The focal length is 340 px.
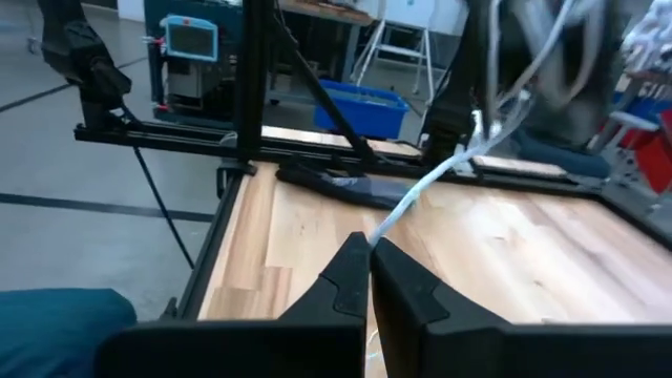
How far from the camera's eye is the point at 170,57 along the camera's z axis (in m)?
2.173

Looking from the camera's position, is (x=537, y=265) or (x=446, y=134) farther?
(x=446, y=134)

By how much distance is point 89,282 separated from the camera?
1.225 meters

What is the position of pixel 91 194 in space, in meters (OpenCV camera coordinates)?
(-1.211, 0.019, 1.662)

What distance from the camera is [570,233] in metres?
0.571

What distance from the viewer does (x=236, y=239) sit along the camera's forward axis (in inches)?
16.11

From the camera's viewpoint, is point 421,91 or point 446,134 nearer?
point 446,134

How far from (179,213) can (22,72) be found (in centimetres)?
261.2

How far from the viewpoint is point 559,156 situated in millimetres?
1890

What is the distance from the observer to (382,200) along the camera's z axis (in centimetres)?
52.6

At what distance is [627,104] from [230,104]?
3.271 metres

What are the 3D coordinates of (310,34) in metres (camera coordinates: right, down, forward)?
(-0.248, -1.413, 3.059)

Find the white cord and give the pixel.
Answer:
(414, 191)

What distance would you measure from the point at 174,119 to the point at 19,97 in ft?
4.174

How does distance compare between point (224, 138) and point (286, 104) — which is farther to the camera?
point (286, 104)

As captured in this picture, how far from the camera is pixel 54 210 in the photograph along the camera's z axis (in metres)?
1.517

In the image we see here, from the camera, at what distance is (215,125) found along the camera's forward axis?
93.79 inches

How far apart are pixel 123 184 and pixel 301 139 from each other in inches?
59.48
